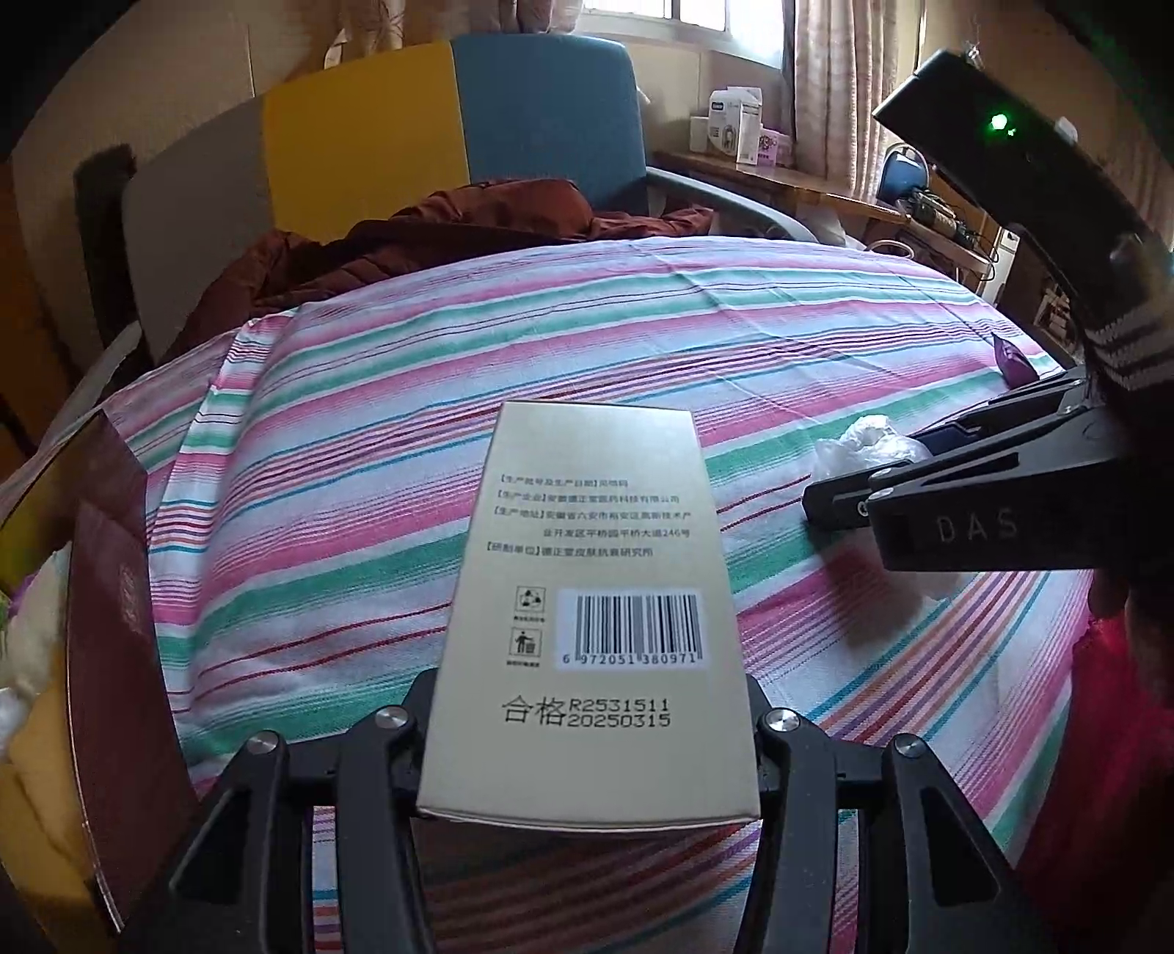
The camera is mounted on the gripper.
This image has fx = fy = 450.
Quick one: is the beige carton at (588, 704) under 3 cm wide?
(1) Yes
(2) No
(2)
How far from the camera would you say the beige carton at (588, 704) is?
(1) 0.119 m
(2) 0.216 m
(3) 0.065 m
(3)
